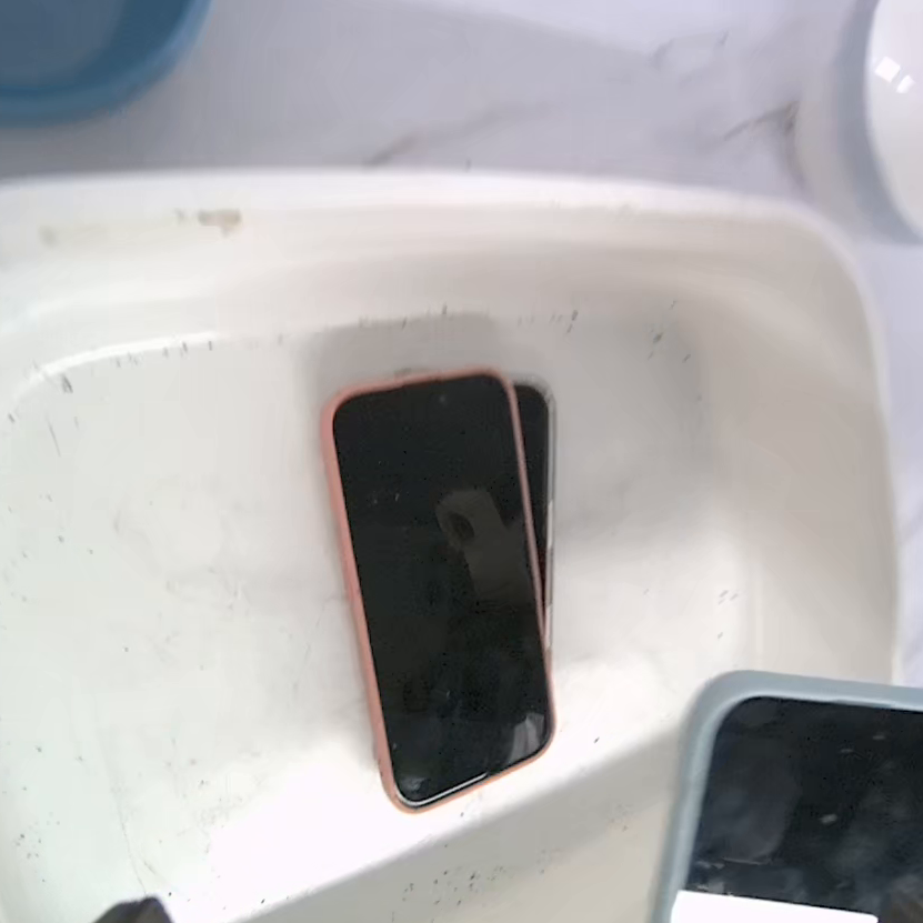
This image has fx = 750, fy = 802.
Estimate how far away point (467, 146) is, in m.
0.292
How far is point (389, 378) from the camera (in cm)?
28.1
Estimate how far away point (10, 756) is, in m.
0.228
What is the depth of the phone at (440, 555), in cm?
27.1
